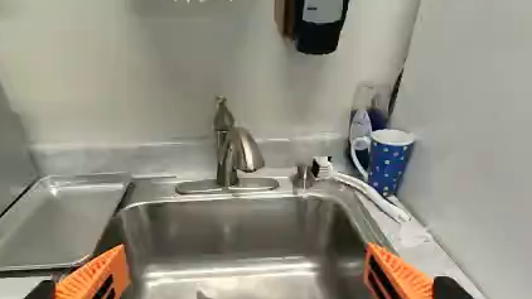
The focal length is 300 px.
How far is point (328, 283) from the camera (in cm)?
73.5
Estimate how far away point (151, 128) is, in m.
0.793
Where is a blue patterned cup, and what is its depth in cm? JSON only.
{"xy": [392, 145], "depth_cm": 66.0}
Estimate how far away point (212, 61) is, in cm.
72.0
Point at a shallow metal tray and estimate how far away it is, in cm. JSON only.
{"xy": [51, 228], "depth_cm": 64.0}
